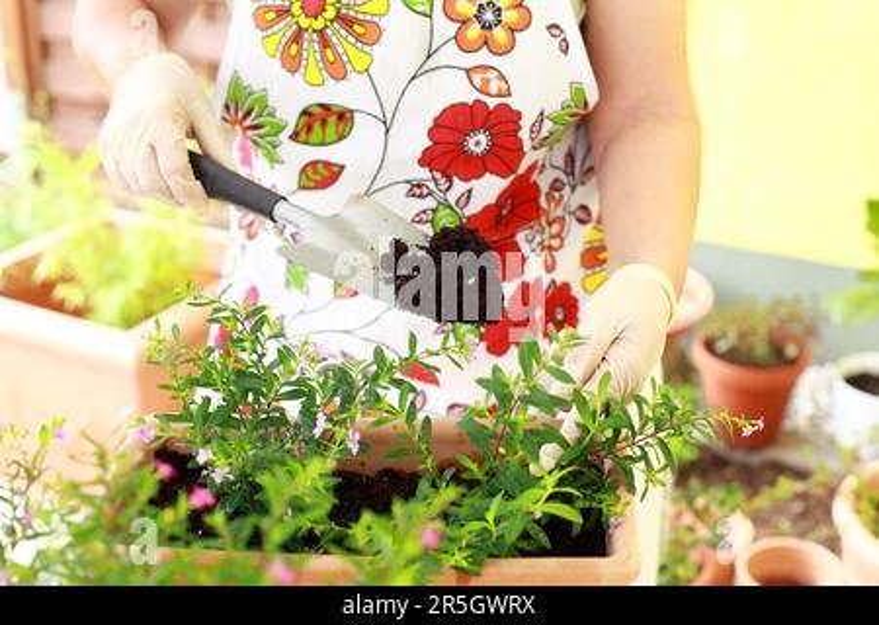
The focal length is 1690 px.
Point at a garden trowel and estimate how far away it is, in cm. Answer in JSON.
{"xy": [319, 235], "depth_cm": 138.2}
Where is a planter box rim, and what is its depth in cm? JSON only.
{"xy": [495, 567], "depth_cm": 110.4}
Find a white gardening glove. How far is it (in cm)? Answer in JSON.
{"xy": [618, 340], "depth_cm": 138.1}
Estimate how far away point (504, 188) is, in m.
1.522
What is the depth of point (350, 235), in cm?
138.0
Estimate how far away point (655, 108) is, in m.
1.536
